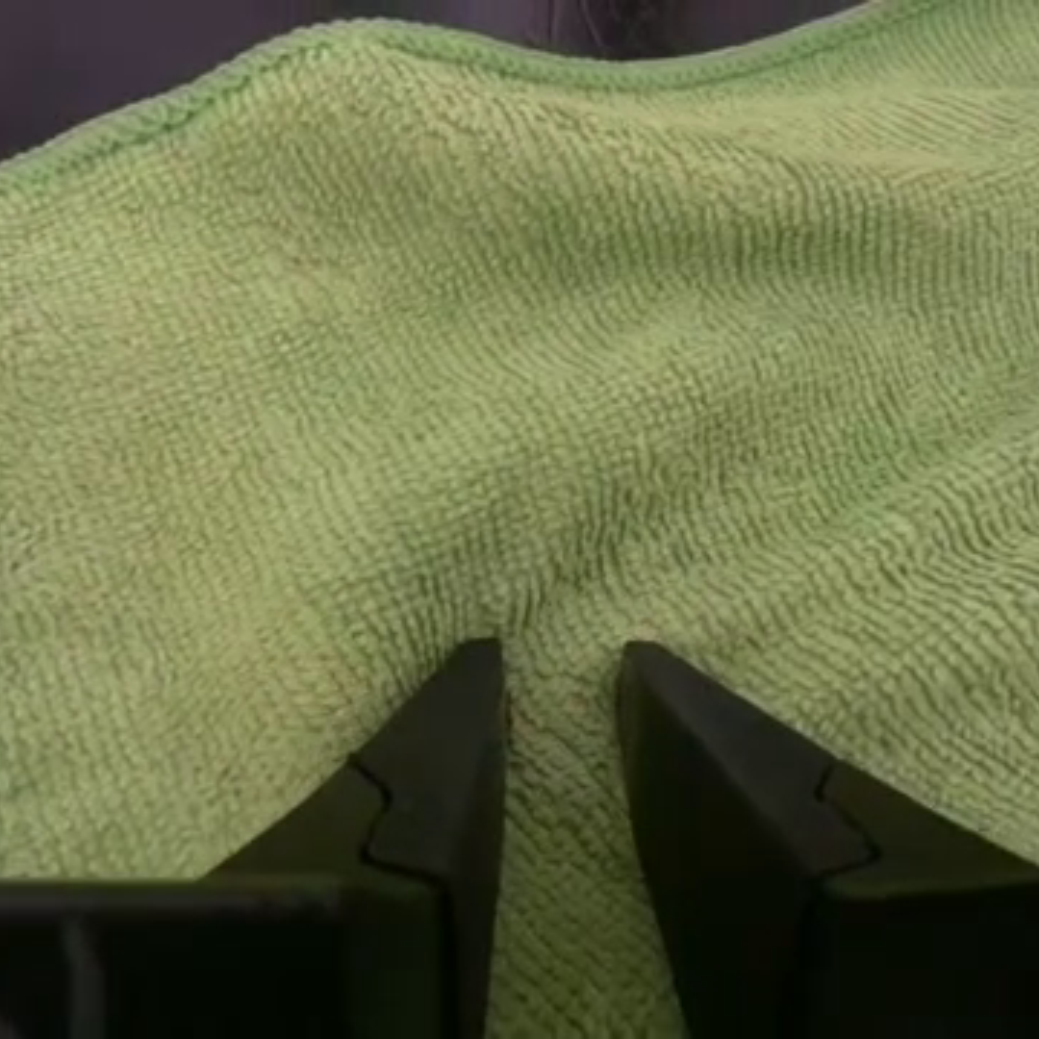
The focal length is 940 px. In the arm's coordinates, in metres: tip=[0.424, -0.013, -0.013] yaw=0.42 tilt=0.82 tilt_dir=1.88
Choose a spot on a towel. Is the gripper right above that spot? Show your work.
Towel: at (555, 619)
Going straight down, the gripper lands at: (564, 690)
Gap right in the picture ≈ -0.001 m
Gap up in the picture ≈ 0.007 m
Picture right, in the arm's axes = (cos(yaw), sin(yaw)) = (cos(0.42), sin(0.42)) = (0.913, 0.408)
Picture up, in the arm's axes = (-sin(yaw), cos(yaw)) = (-0.408, 0.913)
Move = gap right * picture right + gap up * picture up = -0.001 * (0.913, 0.408) + 0.007 * (-0.408, 0.913) = (-0.004, 0.006) m
New position = tip + move = (0.424, -0.013) + (-0.004, 0.006) = (0.420, -0.007) m
Distance to move = sqrt((-0.004)^2 + 0.006^2) = 0.007 m
Lined up (within 0.02 m)? 0.007 < 0.02, so yes
